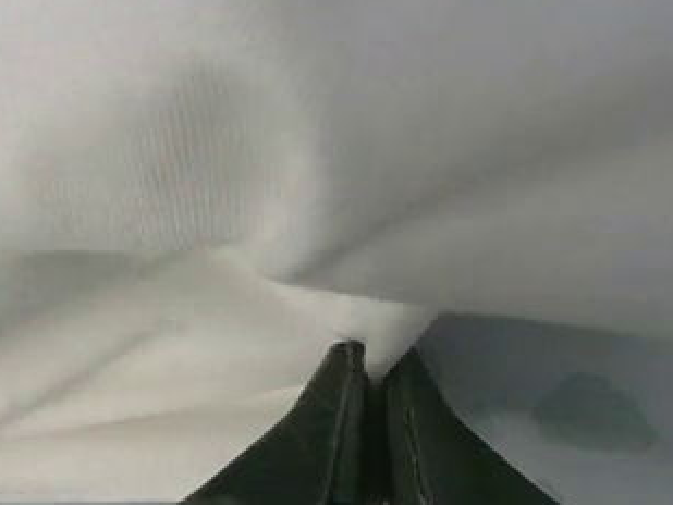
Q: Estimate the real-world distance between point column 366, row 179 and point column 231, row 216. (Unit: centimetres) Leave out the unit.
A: 2.4
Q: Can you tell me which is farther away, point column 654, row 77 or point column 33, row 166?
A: point column 33, row 166
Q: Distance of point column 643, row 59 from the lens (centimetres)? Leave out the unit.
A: 11.3
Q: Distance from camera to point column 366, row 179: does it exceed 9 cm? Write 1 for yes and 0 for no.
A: 1
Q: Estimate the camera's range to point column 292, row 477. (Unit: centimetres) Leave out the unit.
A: 8.8
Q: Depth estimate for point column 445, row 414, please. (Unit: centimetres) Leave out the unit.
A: 10.8
